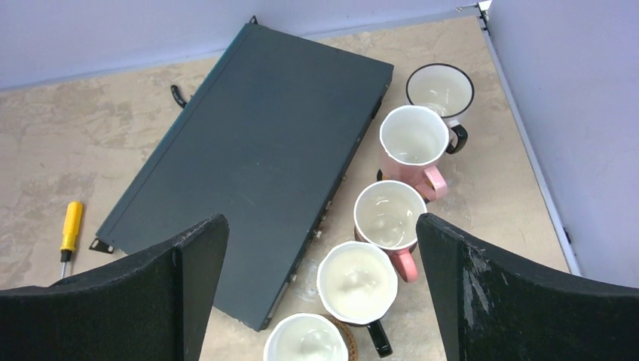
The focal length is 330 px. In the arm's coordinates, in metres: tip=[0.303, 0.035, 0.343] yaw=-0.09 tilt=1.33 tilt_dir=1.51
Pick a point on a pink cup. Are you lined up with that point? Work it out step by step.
Pink cup: pixel (389, 208)
Going straight down, the gripper lands at: (353, 285)
Error right in the picture ≈ 0.046 m
Error up in the picture ≈ 0.099 m
Picture right, in the arm's axes = (cos(yaw), sin(yaw)) = (cos(-0.09), sin(-0.09)) = (0.996, -0.090)
Picture up, in the arm's axes = (-sin(yaw), cos(yaw)) = (0.090, 0.996)
Move = error right × picture right + error up × picture up = 0.046 × (0.996, -0.090) + 0.099 × (0.090, 0.996) = (0.055, 0.094) m
New position = tip + move = (0.303, 0.035) + (0.055, 0.094) = (0.358, 0.129) m
Distance to move = √(0.055² + 0.094²) = 0.109 m
Lined up (within 0.02 m)? 0.109 ≥ 0.02, so no
